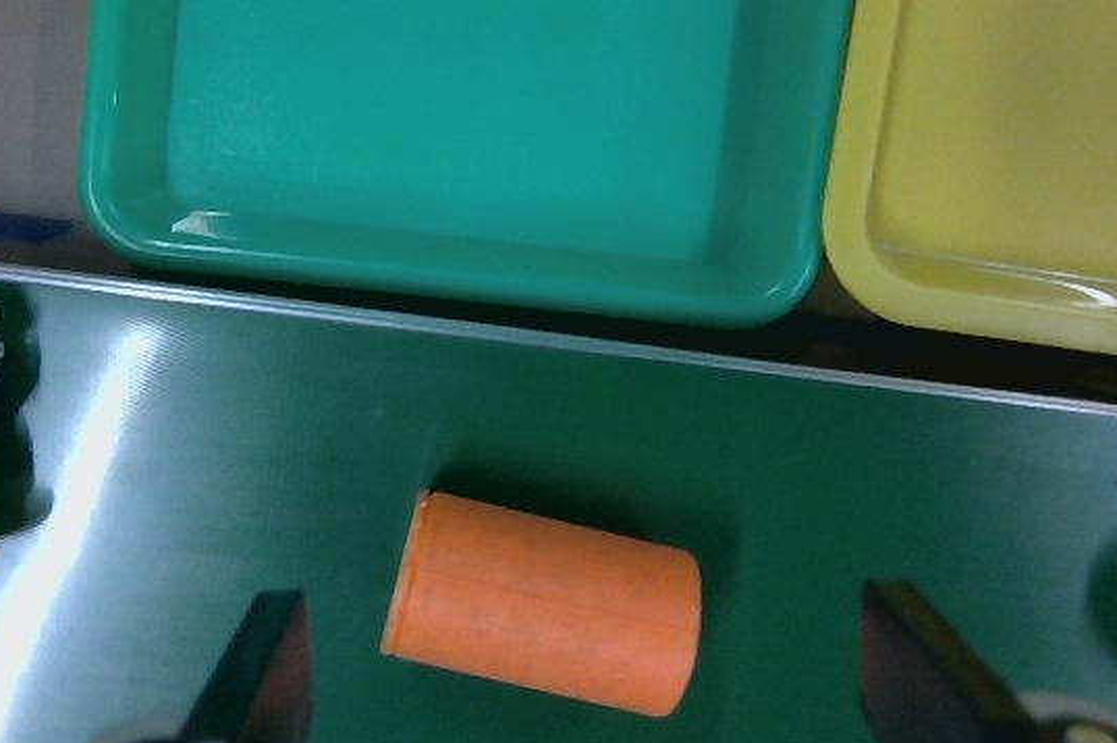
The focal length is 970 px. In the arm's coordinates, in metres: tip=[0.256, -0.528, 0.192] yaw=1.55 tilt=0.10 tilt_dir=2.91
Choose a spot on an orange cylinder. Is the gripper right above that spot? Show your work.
Orange cylinder: pixel (509, 596)
Spot straight below the gripper: (539, 449)
Gap right in the picture ≈ -0.010 m
Gap up in the picture ≈ -0.033 m
Picture right, in the arm's axes = (cos(yaw), sin(yaw)) = (cos(1.55), sin(1.55)) = (0.021, 1.000)
Picture up, in the arm's axes = (-sin(yaw), cos(yaw)) = (-1.000, 0.021)
Move = gap right * picture right + gap up * picture up = -0.010 * (0.021, 1.000) + (-0.033) * (-1.000, 0.021) = (0.033, -0.011) m
New position = tip + move = (0.256, -0.528) + (0.033, -0.011) = (0.289, -0.539) m
Distance to move = sqrt(0.033^2 + (-0.011)^2) = 0.035 m
Lined up (within 0.02 m)? 0.035 >= 0.02, so no
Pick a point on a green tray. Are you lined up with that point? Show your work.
Green tray: pixel (482, 36)
Spot straight below the gripper: (539, 449)
Gap right in the picture ≈ -0.014 m
Gap up in the picture ≈ 0.137 m
Picture right, in the arm's axes = (cos(yaw), sin(yaw)) = (cos(1.55), sin(1.55)) = (0.021, 1.000)
Picture up, in the arm's axes = (-sin(yaw), cos(yaw)) = (-1.000, 0.021)
Move = gap right * picture right + gap up * picture up = -0.014 * (0.021, 1.000) + 0.137 * (-1.000, 0.021) = (-0.137, -0.011) m
New position = tip + move = (0.256, -0.528) + (-0.137, -0.011) = (0.119, -0.539) m
Distance to move = sqrt((-0.137)^2 + (-0.011)^2) = 0.137 m
Lined up (within 0.02 m)? 0.137 >= 0.02, so no
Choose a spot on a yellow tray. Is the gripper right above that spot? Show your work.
Yellow tray: pixel (997, 191)
Spot straight below the gripper: (539, 449)
Gap right in the picture ≈ 0.171 m
Gap up in the picture ≈ 0.078 m
Picture right, in the arm's axes = (cos(yaw), sin(yaw)) = (cos(1.55), sin(1.55)) = (0.021, 1.000)
Picture up, in the arm's axes = (-sin(yaw), cos(yaw)) = (-1.000, 0.021)
Move = gap right * picture right + gap up * picture up = 0.171 * (0.021, 1.000) + 0.078 * (-1.000, 0.021) = (-0.074, 0.173) m
New position = tip + move = (0.256, -0.528) + (-0.074, 0.173) = (0.182, -0.355) m
Distance to move = sqrt((-0.074)^2 + 0.173^2) = 0.188 m
Lined up (within 0.02 m)? 0.188 >= 0.02, so no
